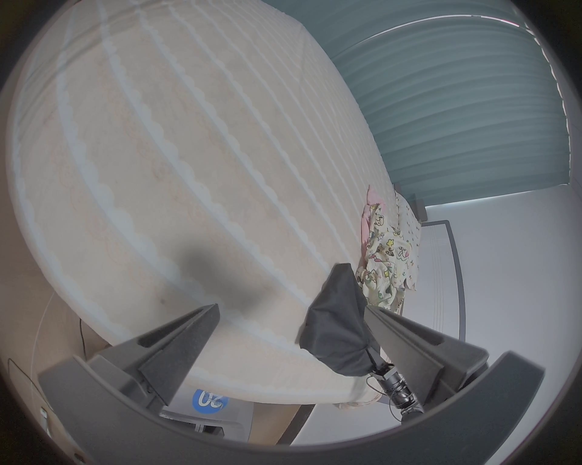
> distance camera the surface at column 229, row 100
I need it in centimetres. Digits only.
17.3
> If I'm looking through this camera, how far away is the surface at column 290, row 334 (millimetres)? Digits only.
208
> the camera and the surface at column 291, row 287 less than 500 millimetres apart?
Yes
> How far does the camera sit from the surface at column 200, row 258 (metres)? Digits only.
0.138
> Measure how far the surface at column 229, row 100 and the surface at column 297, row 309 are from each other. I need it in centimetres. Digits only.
32.4
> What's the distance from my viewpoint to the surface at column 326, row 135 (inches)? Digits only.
14.5
